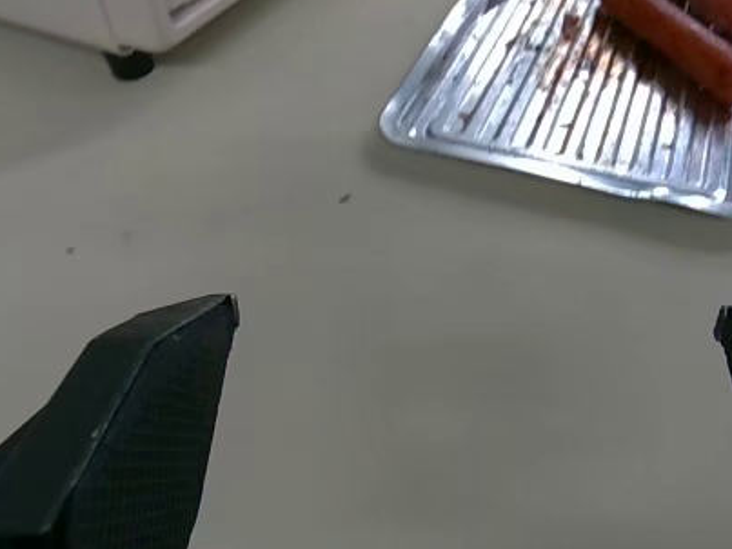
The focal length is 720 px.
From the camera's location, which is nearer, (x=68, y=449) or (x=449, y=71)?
(x=68, y=449)

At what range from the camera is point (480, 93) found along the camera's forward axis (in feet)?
0.998

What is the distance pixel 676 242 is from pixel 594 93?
0.312ft

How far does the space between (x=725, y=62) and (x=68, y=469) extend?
30.9 cm

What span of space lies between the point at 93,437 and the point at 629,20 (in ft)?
1.089

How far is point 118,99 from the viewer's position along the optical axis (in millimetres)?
317

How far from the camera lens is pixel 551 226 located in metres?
0.243

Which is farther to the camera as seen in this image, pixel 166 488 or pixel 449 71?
pixel 449 71

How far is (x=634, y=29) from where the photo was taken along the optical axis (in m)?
0.328

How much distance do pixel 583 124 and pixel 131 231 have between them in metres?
0.180

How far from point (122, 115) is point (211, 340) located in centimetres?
24.2

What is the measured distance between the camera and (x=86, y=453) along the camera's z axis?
6.3 centimetres

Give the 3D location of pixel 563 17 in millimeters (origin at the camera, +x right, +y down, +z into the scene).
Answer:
(97, -127, 345)

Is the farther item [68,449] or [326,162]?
[326,162]

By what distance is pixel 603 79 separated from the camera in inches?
12.15

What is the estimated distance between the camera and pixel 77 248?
0.256 metres

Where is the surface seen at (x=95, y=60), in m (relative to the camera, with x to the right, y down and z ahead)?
(-0.124, -0.098, 0.339)

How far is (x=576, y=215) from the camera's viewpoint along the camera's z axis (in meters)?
0.247

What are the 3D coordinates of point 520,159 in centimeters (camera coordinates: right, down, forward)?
(5.9, -4.4, 26.8)

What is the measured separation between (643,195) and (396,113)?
10.3 cm

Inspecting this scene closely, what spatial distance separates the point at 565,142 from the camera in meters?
0.280
